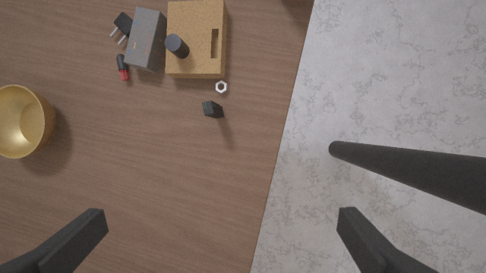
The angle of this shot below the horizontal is 82°.
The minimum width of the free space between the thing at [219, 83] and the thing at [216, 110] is 18 mm.
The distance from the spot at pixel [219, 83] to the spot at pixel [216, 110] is 53 mm.
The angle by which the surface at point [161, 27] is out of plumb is 0°.
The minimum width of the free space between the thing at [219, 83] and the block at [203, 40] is 5 mm.
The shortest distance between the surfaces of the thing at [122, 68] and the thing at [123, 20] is 15 mm.
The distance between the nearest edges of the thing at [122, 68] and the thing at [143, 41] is 9 mm.
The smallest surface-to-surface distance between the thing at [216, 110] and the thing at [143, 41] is 107 mm.
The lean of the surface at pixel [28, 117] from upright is 90°.
